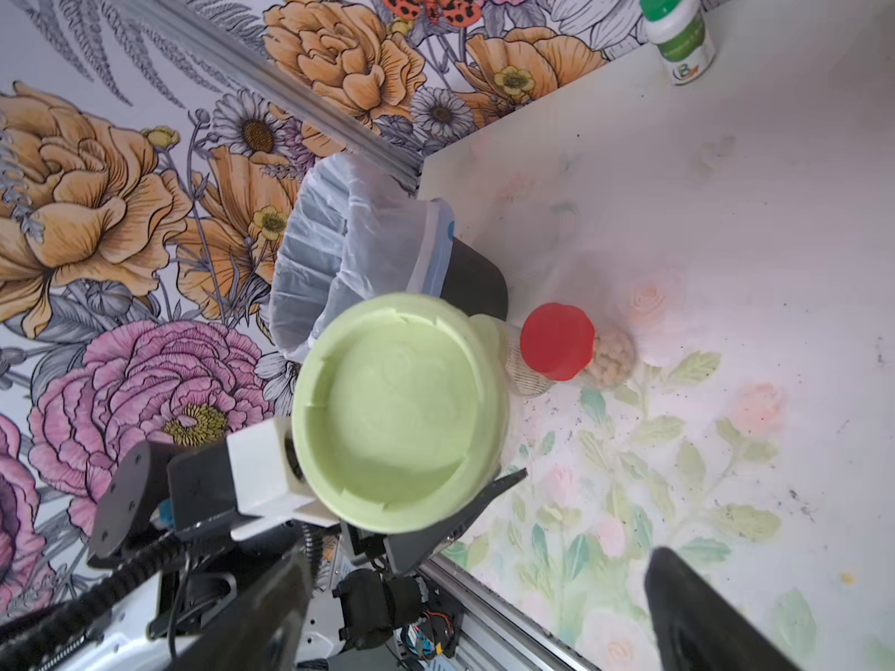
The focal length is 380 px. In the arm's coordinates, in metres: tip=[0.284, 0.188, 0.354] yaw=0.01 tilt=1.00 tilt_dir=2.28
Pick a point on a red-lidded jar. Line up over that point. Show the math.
Red-lidded jar: pixel (556, 342)
Spot straight below the gripper: (758, 484)
Offset right in the image ≈ -0.118 m
Offset up in the image ≈ 0.118 m
Image right, in the arm's axes = (cos(yaw), sin(yaw)) = (cos(0.01), sin(0.01)) = (1.000, 0.010)
Image up, in the arm's axes = (-sin(yaw), cos(yaw)) = (-0.010, 1.000)
Move = offset right × image right + offset up × image up = -0.118 × (1.000, 0.010) + 0.118 × (-0.010, 1.000) = (-0.119, 0.117) m
Goal = tip + move = (0.284, 0.188) + (-0.119, 0.117) = (0.165, 0.305) m
Length of the move = √((-0.119)² + 0.117²) = 0.167 m
Lined up before moving (within 0.02 m)? 0.167 ≥ 0.02, so no
